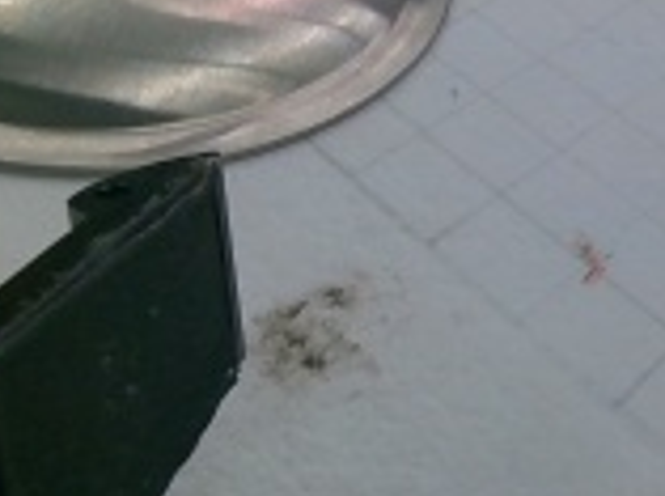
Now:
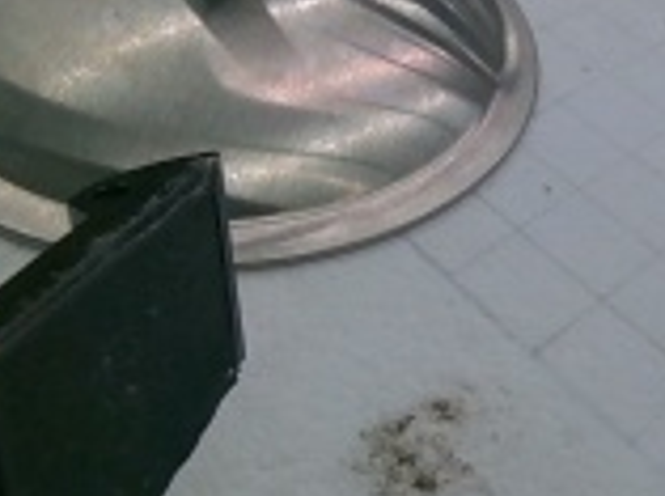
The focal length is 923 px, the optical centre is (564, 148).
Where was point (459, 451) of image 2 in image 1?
[349, 333]
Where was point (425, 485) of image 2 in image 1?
[314, 363]
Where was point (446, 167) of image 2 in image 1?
[352, 73]
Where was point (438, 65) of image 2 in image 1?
out of view
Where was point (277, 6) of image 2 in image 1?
out of view
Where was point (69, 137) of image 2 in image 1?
out of view
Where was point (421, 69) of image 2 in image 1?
out of view
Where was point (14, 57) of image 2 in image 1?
out of view
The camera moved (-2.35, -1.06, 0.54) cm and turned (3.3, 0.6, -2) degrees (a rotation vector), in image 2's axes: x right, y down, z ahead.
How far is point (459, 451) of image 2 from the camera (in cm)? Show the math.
Same point in image 1: (349, 333)
Lens distortion: small
Without the rotation = (349, 333) rotated by (-3.3, -0.6, 2) degrees = (329, 382)
Shift in x = 329 - 459 = -130 px
Pixels from centre = 329 - 564 = -235 px
Depth = (focal length × move right - pixels from centre × move ahead) / shift = (923 × (-2.35) - (-235) × 0.54) / (-130) = (-2169.05 - (-126.9)) / (-130) = -2042.15 / (-130) = 15.7 cm
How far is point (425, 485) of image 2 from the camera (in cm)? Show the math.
Same point in image 1: (314, 363)
Lens distortion: small
Without the rotation = (314, 363) rotated by (-3.3, -0.6, 2) degrees = (291, 411)
Shift in x = 291 - 425 = -134 px
Pixels from centre = 291 - 564 = -273 px
Depth = (focal length × move right - pixels from centre × move ahead) / shift = (923 × (-2.35) - (-273) × 0.54) / (-134) = (-2169.05 - (-147.42)) / (-134) = -2021.63 / (-134) = 15.1 cm
